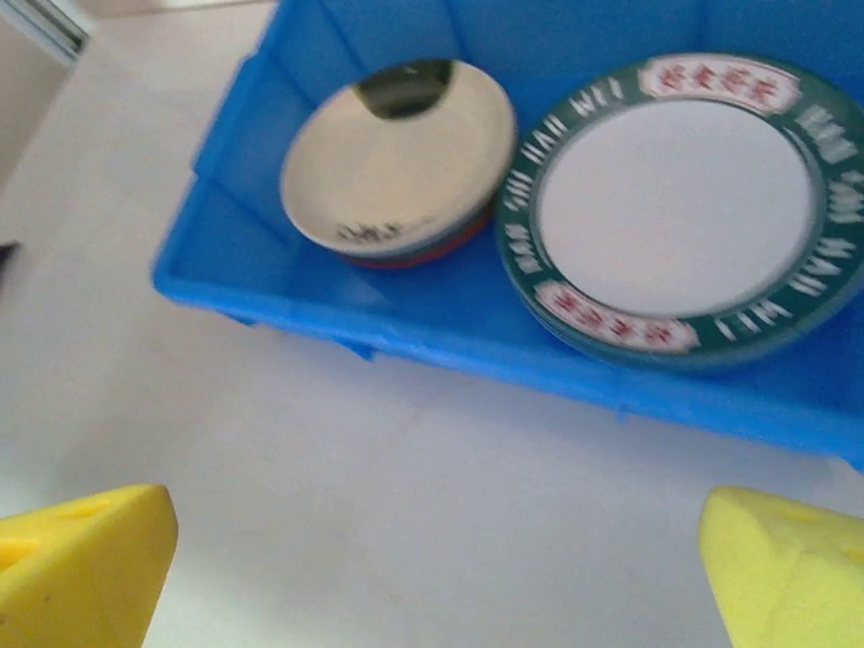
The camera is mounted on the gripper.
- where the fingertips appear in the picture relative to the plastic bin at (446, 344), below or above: below
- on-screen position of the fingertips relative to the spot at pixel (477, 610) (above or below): above
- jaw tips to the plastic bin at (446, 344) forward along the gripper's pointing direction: 5 inches
